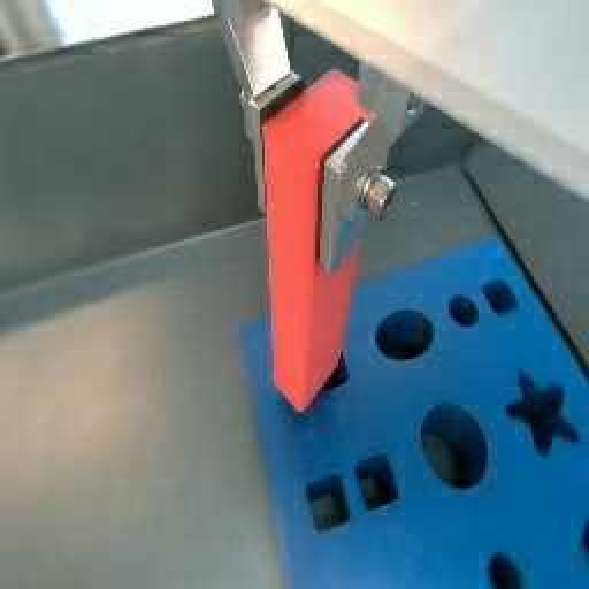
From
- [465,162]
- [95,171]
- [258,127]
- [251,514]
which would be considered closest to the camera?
[258,127]

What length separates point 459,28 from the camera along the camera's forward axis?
66mm

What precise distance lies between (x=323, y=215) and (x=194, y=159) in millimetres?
253

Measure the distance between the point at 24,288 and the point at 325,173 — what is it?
1.204ft

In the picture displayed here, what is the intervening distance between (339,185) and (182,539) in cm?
23.4

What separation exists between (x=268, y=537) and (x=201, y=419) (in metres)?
0.09

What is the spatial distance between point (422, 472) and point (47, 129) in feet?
1.15

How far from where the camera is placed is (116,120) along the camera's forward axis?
310 millimetres

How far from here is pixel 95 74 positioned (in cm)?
29.0

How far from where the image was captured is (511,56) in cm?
6.2

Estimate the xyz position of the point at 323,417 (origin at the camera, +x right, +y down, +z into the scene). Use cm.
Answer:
(2.4, 6.3, 24.4)

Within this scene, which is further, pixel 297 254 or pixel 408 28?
pixel 297 254

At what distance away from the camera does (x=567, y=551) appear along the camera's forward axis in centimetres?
20.7

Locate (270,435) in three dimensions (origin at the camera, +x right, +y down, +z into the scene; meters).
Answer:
(-0.012, 0.071, 0.240)

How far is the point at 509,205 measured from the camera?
363 mm

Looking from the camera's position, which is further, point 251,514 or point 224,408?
point 224,408

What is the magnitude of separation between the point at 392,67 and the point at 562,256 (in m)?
0.33

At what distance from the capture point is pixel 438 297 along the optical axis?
0.925ft

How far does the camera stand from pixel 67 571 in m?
0.25

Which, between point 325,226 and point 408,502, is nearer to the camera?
point 325,226

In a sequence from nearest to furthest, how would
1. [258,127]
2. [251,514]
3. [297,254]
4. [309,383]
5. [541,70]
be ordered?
[541,70] → [258,127] → [297,254] → [309,383] → [251,514]

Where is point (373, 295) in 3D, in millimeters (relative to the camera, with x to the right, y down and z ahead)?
(68, 1, 285)

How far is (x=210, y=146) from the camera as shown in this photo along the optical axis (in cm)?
34.2
